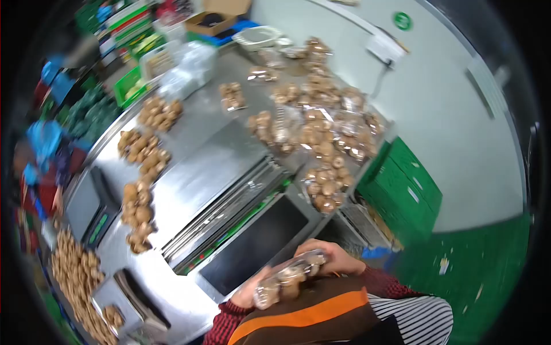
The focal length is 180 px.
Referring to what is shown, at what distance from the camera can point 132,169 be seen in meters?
0.612

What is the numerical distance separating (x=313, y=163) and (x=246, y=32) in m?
0.927

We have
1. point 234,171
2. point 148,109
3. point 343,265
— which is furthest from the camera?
point 148,109

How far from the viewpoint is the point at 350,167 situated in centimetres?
72.0

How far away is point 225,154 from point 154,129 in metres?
0.441

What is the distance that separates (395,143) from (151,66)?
7.086 ft

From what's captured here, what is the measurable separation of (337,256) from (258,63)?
1.034 meters

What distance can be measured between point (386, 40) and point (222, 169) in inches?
36.37

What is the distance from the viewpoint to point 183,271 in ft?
1.365

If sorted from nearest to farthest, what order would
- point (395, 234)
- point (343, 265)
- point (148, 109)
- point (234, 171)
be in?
1. point (343, 265)
2. point (234, 171)
3. point (148, 109)
4. point (395, 234)

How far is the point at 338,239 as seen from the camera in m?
1.405

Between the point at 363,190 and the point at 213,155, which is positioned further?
the point at 363,190

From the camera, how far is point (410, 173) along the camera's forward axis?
0.826 m

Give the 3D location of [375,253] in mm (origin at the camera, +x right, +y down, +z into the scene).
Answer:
(949, 815, 1313)

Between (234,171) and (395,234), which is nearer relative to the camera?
(234,171)

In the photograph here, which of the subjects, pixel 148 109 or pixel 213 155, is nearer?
pixel 213 155

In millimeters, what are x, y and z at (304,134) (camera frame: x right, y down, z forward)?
(114, -120, 646)

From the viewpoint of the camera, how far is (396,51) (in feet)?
1.782

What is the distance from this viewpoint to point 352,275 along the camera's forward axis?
313 millimetres

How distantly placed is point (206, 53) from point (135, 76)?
7.012 ft

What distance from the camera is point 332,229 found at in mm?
1437

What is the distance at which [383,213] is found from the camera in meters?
0.896

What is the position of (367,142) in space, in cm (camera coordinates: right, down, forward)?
(43.0, -11.3, 72.6)
